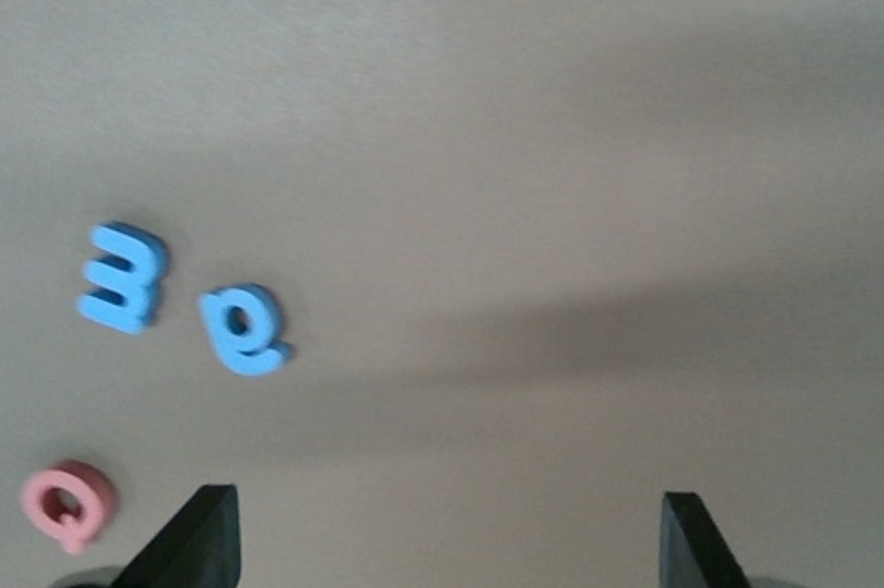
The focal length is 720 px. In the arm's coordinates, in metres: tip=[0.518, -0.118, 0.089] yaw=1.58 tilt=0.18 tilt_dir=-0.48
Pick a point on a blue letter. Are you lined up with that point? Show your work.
Blue letter: at (126, 276)
Where the gripper would land: (489, 363)
Error right in the image ≈ -0.128 m
Error up in the image ≈ 0.034 m
Image right, in the arm's axes = (cos(yaw), sin(yaw)) = (cos(1.58), sin(1.58)) = (-0.009, 1.000)
Image up, in the arm's axes = (-sin(yaw), cos(yaw)) = (-1.000, -0.009)
Move = error right × image right + error up × image up = -0.128 × (-0.009, 1.000) + 0.034 × (-1.000, -0.009) = (-0.033, -0.128) m
New position = tip + move = (0.518, -0.118) + (-0.033, -0.128) = (0.485, -0.246) m
Length of the move = √((-0.033)² + (-0.128)²) = 0.132 m
Lined up (within 0.02 m)? 0.132 ≥ 0.02, so no
